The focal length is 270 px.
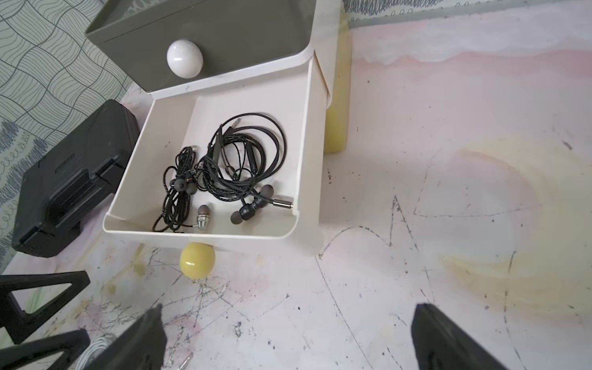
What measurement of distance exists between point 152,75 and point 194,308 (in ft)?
0.813

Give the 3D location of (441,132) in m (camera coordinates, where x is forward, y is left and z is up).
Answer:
(0.301, -0.161, 0.055)

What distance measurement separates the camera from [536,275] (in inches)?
8.79

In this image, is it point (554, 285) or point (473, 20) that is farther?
point (473, 20)

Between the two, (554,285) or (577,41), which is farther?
(577,41)

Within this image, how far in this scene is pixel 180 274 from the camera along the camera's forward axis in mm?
349

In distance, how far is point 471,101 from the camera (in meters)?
0.303

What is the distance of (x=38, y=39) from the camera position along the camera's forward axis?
0.516 meters

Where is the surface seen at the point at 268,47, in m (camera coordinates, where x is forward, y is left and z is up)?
(0.215, 0.023, 0.106)

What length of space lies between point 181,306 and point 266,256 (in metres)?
0.121

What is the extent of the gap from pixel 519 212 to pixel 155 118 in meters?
0.374

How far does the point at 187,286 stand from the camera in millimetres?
338

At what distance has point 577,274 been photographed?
21.5 centimetres

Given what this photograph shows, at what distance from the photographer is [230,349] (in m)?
0.286

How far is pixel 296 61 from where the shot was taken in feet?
0.733

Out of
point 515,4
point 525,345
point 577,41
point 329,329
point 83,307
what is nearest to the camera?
point 525,345

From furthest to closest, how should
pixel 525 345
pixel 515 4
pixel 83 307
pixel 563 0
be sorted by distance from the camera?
pixel 83 307
pixel 515 4
pixel 563 0
pixel 525 345

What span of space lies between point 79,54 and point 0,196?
1.053 ft

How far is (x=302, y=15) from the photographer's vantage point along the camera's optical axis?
0.662ft

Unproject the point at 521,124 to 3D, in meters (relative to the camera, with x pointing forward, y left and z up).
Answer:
(0.274, -0.226, 0.057)

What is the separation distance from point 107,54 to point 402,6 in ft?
1.360

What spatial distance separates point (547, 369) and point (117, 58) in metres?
0.424

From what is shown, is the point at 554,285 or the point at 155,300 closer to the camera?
the point at 554,285
